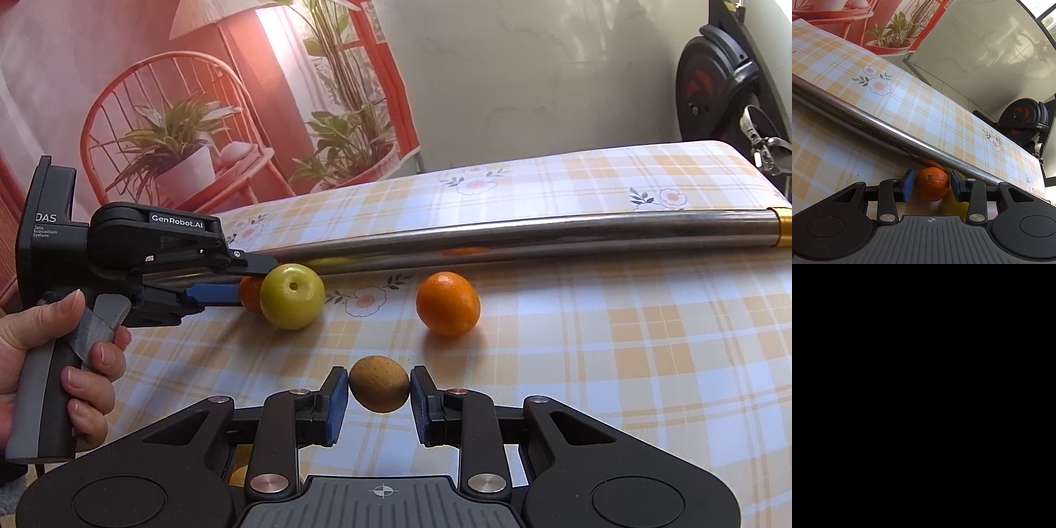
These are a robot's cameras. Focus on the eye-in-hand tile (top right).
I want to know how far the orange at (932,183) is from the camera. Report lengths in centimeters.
About 15 cm
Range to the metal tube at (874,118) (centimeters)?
About 16 cm
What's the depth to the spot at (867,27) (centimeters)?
About 51 cm
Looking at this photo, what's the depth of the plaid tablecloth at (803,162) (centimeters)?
About 12 cm
